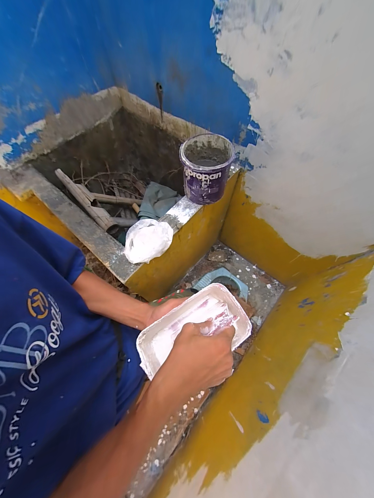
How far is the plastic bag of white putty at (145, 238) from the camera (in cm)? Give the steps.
Edge pixels: (125, 241), (172, 241)
Real size ≈ 16.9 cm
Size in the image = 172 - 125 = 47 px
Focal length ≈ 170 px
Distance = focal length * real size / size in the image = 170 * 16.9 / 47 = 61.1 cm
